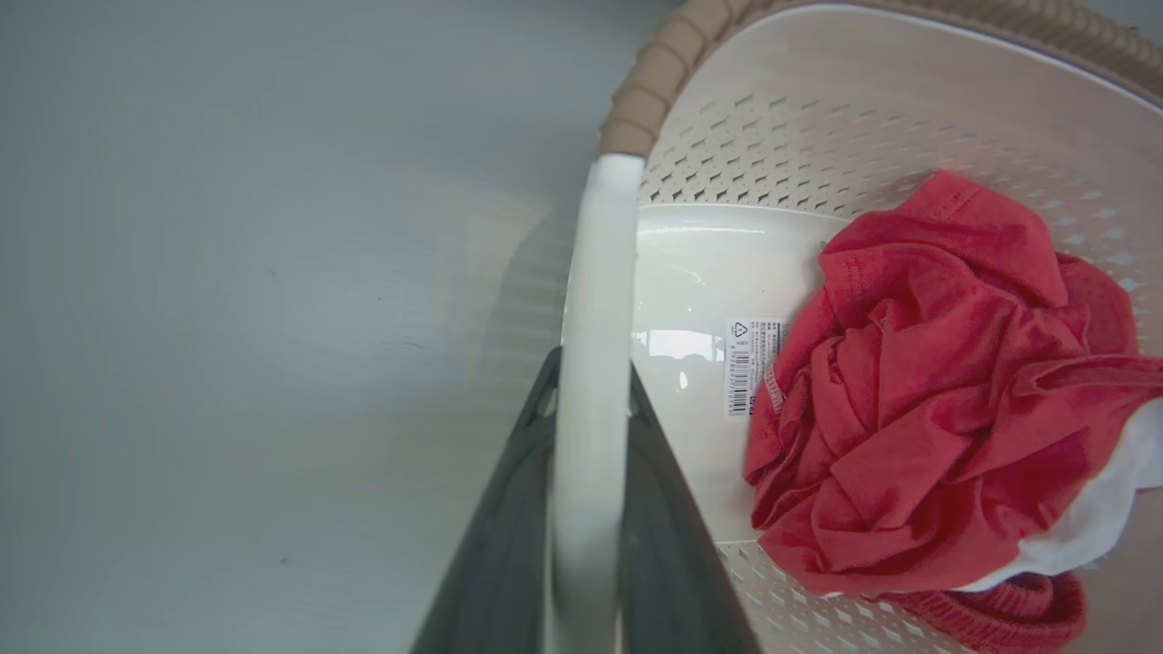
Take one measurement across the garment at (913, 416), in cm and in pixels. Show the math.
Real size ≈ 17.7 cm
Endpoints: (784, 569), (1053, 252)
Size in pixels = √((1053 − 784)² + (569 − 252)²) = 416 px
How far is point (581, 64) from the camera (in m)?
0.23
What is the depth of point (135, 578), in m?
0.19
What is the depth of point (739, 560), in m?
0.21
